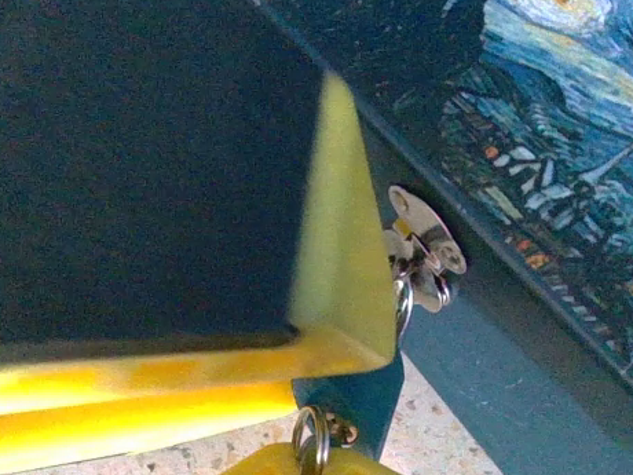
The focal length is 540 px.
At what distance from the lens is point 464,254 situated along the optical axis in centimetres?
10.0

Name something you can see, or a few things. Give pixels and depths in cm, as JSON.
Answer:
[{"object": "key", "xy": [311, 457], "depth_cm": 8.4}]

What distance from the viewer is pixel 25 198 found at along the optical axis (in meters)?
0.04

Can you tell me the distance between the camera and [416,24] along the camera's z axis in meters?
0.12

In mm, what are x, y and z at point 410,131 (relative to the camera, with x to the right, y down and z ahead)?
(18, -20, 106)

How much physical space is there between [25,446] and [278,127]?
0.06 meters

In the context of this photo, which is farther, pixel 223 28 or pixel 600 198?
pixel 600 198

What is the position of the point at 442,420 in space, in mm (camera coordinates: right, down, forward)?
(36, 52, 151)

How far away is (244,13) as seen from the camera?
6.6 cm

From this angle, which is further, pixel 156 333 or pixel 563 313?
pixel 563 313

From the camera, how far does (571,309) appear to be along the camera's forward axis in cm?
8.7

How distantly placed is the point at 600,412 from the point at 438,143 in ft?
0.18

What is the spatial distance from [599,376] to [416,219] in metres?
0.04

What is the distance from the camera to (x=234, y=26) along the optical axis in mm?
64

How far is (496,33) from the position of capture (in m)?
0.12

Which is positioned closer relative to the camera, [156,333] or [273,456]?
[156,333]

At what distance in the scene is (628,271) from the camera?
91 mm
